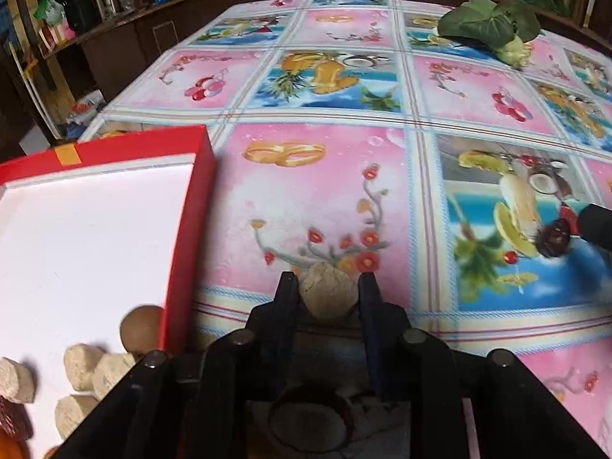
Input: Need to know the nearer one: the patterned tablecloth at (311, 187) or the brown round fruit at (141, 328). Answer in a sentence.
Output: Checking the patterned tablecloth at (311, 187) against the brown round fruit at (141, 328), the one with less depth is the brown round fruit.
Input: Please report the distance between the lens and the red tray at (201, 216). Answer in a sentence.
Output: In camera coordinates, the red tray at (201, 216) has a depth of 0.148 m.
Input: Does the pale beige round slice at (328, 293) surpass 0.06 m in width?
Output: nope
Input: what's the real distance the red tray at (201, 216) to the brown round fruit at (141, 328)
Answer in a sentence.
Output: As the crow flies, the red tray at (201, 216) to the brown round fruit at (141, 328) is 0.070 m.
